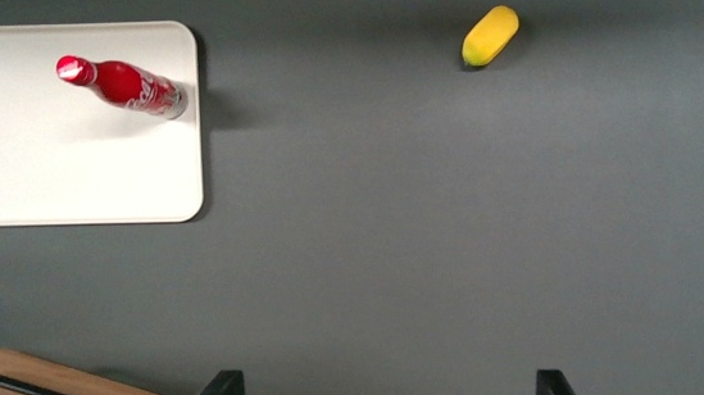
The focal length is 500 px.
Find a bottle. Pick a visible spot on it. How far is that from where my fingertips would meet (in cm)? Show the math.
Where the fingertips would meet: pixel (385, 379), depth ≈ 15.5 cm
Bottle: pixel (130, 87), depth ≈ 54.1 cm
Ahead = object depth - fingertip depth = 54.1 - 15.5 = 38.6 cm
Right of the fingertips ≈ -30.6 cm
Down from the fingertips ≈ -18.8 cm
Straight-line distance = √(ahead² + right² + down²) = √(38.6² + (-30.6)² + (-18.8)²) = 52.7 cm
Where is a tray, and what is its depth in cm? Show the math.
Pixel: (83, 160)
Edges: (97, 24), (101, 222)
Apparent size = √((101 - 97)² + (222 - 24)²) = 198 px
True size ≈ 26.8 cm
Distance from the camera = focal length × true size / apparent size = 500 × 26.8 / 198 = 67.7 cm
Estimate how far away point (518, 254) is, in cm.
67.0
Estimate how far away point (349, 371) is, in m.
0.681
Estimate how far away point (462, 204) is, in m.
0.667
